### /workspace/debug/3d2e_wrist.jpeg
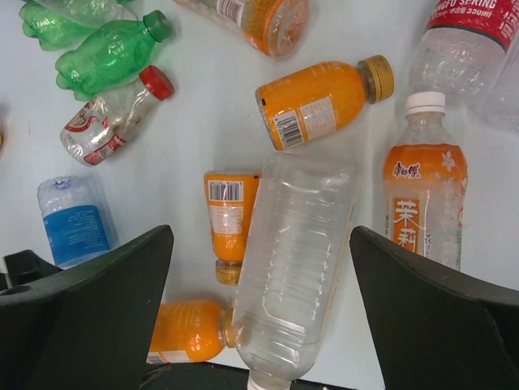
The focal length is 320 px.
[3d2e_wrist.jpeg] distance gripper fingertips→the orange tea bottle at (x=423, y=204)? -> 15.1 centimeters.
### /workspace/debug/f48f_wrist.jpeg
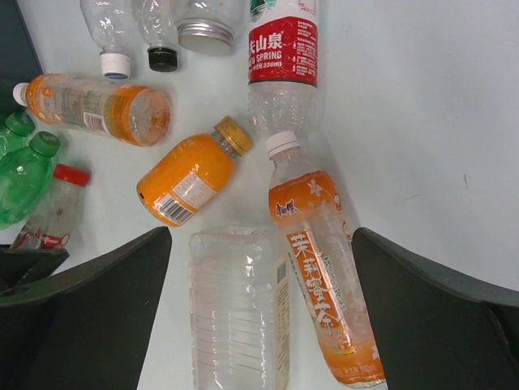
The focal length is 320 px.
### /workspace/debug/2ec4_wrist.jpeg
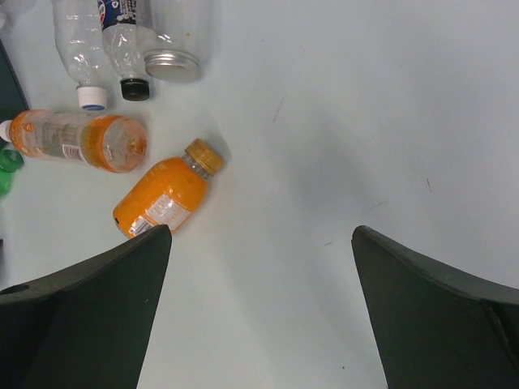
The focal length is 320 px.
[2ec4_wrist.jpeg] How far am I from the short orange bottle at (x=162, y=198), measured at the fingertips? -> 17.8 centimeters.
